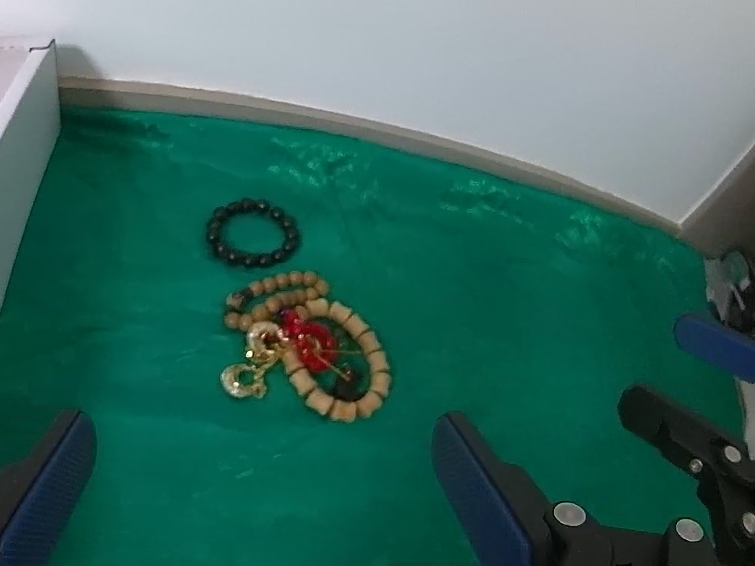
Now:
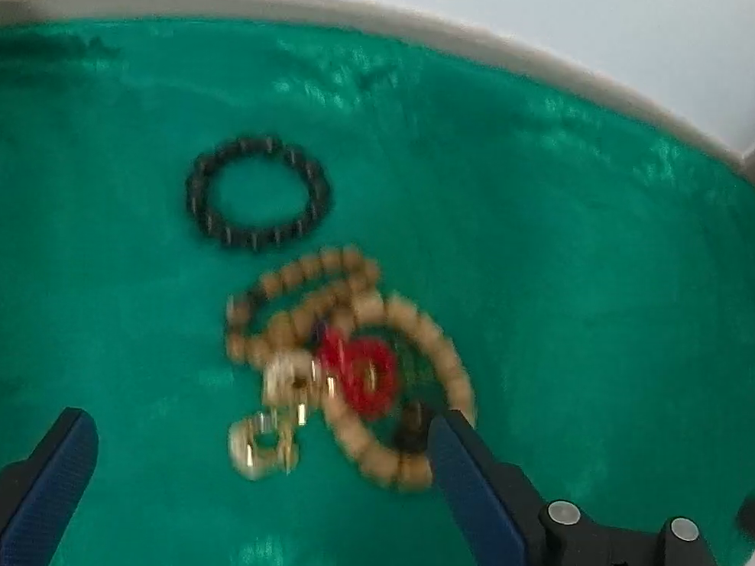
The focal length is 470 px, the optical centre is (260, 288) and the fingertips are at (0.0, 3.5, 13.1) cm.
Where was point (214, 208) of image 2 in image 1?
[224, 241]
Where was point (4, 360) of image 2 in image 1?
[84, 316]
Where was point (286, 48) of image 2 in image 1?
[278, 143]
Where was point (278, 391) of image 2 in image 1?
[255, 343]
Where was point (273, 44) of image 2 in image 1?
[270, 140]
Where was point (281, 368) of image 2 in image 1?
[258, 331]
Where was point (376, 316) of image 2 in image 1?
[322, 311]
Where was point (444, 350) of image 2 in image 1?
[369, 338]
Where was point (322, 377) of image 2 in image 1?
[284, 340]
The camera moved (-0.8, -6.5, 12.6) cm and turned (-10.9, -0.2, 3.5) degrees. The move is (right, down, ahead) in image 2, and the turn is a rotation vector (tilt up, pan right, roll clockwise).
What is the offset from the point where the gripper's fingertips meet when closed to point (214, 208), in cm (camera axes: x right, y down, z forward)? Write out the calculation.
In image 1: (224, 241)
Lens distortion: small
Corrected for the turn = (224, 241) rotated by (10.9, 0.2, -3.5) degrees = (219, 150)
Parallax in y = 150 - 208 = -58 px
Pixels from centre = 150 - 288 = -138 px
Depth = (focal length * move down - pixels from centre * move ahead) / parallax = (470 * (-6.5) - (-138) * 12.6) / (-58) = (-3055 - (-1738.8)) / (-58) = -1316.2 / (-58) = 22.7 cm
Right of the camera = (x - centre x) * depth / focal length = (214 - 260) * 22.7 / 470 = -2.2 cm
Down from the camera = (y - centre y) * depth / focal length = (208 - 288) * 22.7 / 470 = -3.9 cm
From the fingertips = (right, down, depth) - fingertips = (-2.2, -3.9, 22.7) - (0.0, 3.5, 13.1) = (-2.2, -7.4, 9.6) cm
If I closed now, would that point be between the fingertips? no
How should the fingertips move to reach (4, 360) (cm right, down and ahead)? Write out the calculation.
In image 1: (84, 316)
Lens distortion: noticeable, but triangulation still works here
Corrected for the turn = (84, 316) rotated by (10.9, 0.2, -3.5) degrees = (84, 237)
Parallax in y = 237 - 360 = -123 px
Pixels from centre = 237 - 288 = -51 px
Depth = (focal length * move down - pixels from centre * move ahead) / parallax = (470 * (-6.5) - (-51) * 12.6) / (-123) = (-3055 - (-642.6)) / (-123) = -2412.4 / (-123) = 19.6 cm
Right of the camera: about -11.9 cm
Down from the camera: about 3.4 cm
From the fingertips = (right, down, depth) - fingertips = (-11.9, 3.4, 19.6) - (0.0, 3.5, 13.1) = (-11.9, -0.1, 6.5) cm
If I closed now, would that point be between the fingertips? no
